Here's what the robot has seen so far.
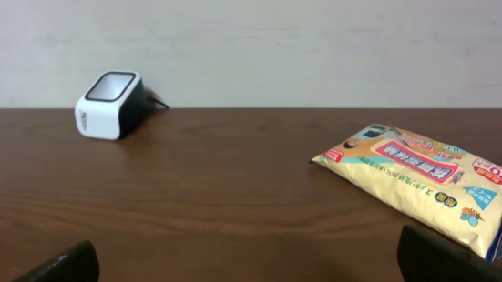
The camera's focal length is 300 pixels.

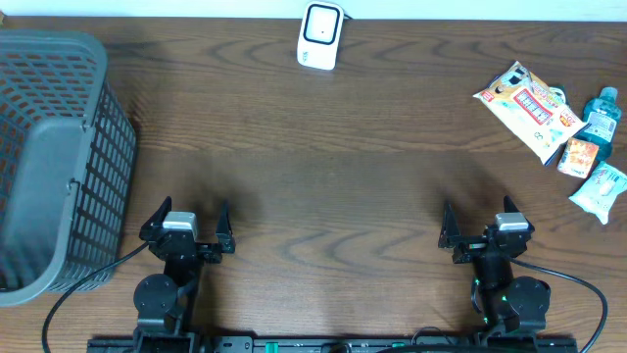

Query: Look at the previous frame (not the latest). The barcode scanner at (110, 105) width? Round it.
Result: 14 cm
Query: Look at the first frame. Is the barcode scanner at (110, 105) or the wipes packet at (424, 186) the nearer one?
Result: the wipes packet
